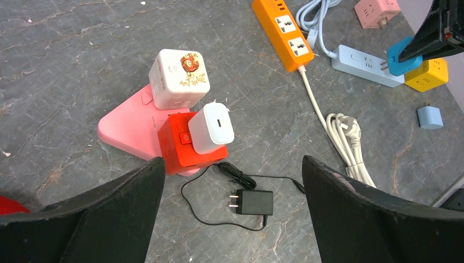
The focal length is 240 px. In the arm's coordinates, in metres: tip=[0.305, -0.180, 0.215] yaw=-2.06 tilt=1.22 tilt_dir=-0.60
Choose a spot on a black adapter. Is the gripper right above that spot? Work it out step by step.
Black adapter: pixel (255, 200)
Going straight down, the gripper lands at: (191, 189)
Gap right in the picture ≈ 0.086 m
Gap up in the picture ≈ -0.015 m
Picture right, in the arm's axes = (cos(yaw), sin(yaw)) = (cos(-2.06), sin(-2.06)) = (-0.470, -0.883)
Picture up, in the arm's axes = (-sin(yaw), cos(yaw)) = (0.883, -0.470)
Move = gap right × picture right + gap up × picture up = 0.086 × (-0.470, -0.883) + (-0.015) × (0.883, -0.470) = (-0.054, -0.069) m
Goal = tip + move = (0.305, -0.180) + (-0.054, -0.069) = (0.251, -0.249) m
Length of the move = √((-0.054)² + (-0.069)²) = 0.088 m
Lined up (within 0.02 m)? 0.088 ≥ 0.02, so no
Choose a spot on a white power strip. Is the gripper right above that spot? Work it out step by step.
White power strip: pixel (353, 61)
Going straight down, the gripper lands at: (191, 189)
Gap right in the picture ≈ 0.304 m
Gap up in the picture ≈ 0.252 m
Picture right, in the arm's axes = (cos(yaw), sin(yaw)) = (cos(-2.06), sin(-2.06)) = (-0.470, -0.883)
Picture up, in the arm's axes = (-sin(yaw), cos(yaw)) = (0.883, -0.470)
Move = gap right × picture right + gap up × picture up = 0.304 × (-0.470, -0.883) + 0.252 × (0.883, -0.470) = (0.080, -0.387) m
Goal = tip + move = (0.305, -0.180) + (0.080, -0.387) = (0.385, -0.567) m
Length of the move = √(0.080² + (-0.387)²) = 0.395 m
Lined up (within 0.02 m)? 0.395 ≥ 0.02, so no
